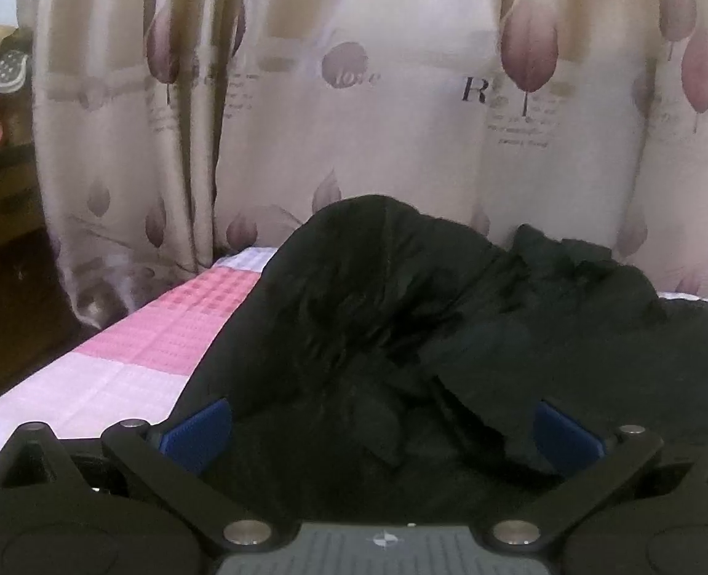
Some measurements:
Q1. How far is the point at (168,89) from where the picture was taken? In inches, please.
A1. 25.9 inches

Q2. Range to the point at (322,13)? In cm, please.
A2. 61.2 centimetres

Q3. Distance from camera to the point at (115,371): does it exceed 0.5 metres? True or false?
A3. false

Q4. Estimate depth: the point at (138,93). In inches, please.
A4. 28.2 inches

